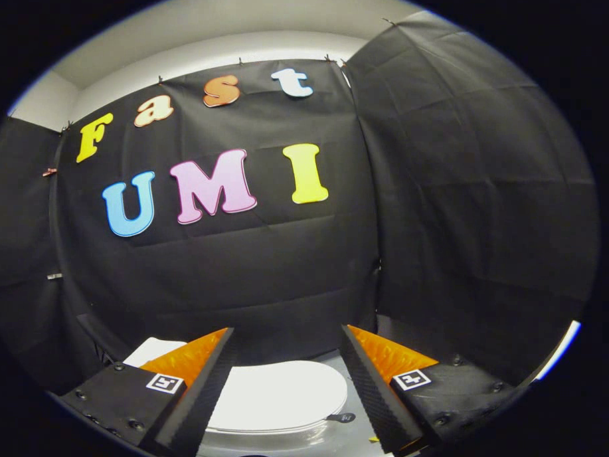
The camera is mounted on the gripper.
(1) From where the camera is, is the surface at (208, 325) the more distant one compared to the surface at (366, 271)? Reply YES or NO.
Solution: NO
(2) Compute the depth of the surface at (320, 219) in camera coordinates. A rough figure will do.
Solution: 902 mm
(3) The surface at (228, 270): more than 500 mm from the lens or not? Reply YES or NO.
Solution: YES
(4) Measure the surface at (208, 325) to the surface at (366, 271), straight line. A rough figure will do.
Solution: 767 mm
